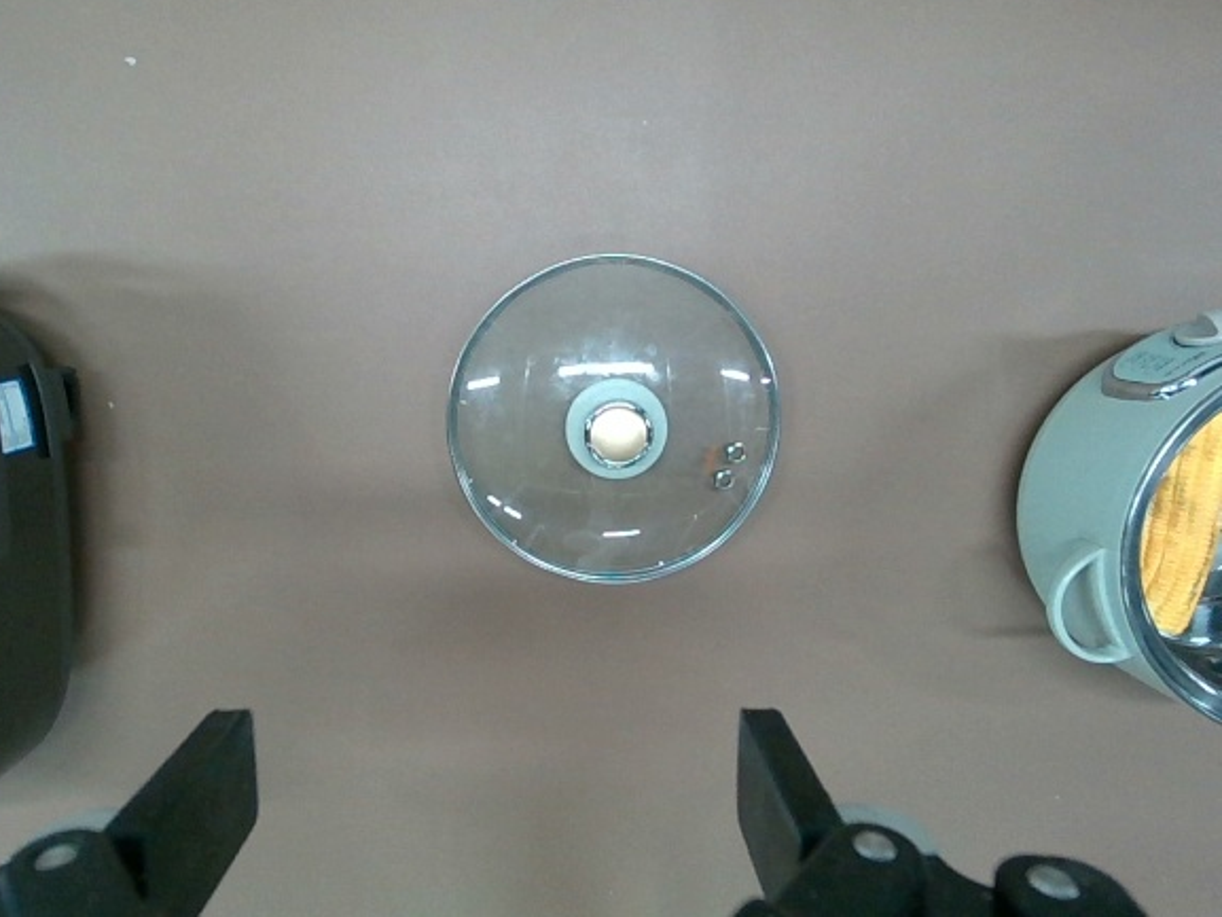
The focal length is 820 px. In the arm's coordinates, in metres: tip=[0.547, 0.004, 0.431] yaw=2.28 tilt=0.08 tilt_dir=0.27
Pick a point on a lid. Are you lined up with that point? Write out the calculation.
Lid: at (613, 418)
Going straight down, the gripper lands at: (558, 405)
Gap right in the picture ≈ 0.037 m
Gap up in the picture ≈ -0.006 m
Picture right, in the arm's axes = (cos(yaw), sin(yaw)) = (cos(2.28), sin(2.28)) = (-0.651, 0.759)
Picture up, in the arm's axes = (-sin(yaw), cos(yaw)) = (-0.759, -0.651)
Move = gap right × picture right + gap up × picture up = 0.037 × (-0.651, 0.759) + (-0.006) × (-0.759, -0.651) = (-0.020, 0.032) m
Goal = tip + move = (0.547, 0.004) + (-0.020, 0.032) = (0.527, 0.036) m
Length of the move = √((-0.020)² + 0.032²) = 0.038 m
Lined up (within 0.02 m)? 0.038 ≥ 0.02, so no
